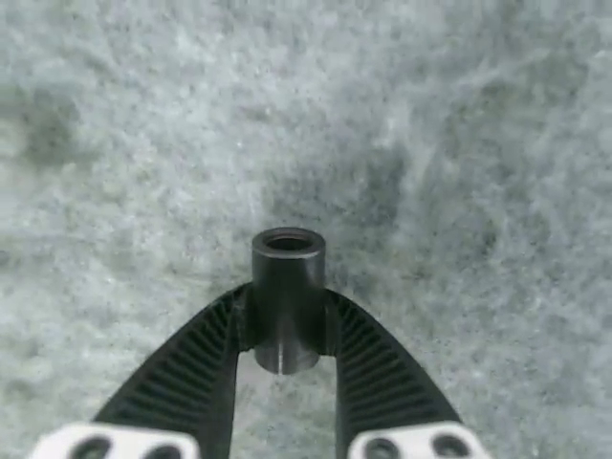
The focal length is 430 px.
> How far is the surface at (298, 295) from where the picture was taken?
roughly 4.2 inches
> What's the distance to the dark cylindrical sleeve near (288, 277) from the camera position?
roughly 4.2 inches
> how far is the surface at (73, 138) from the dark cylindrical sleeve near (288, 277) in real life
roughly 3.0 inches
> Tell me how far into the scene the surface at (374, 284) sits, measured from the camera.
roughly 5.2 inches
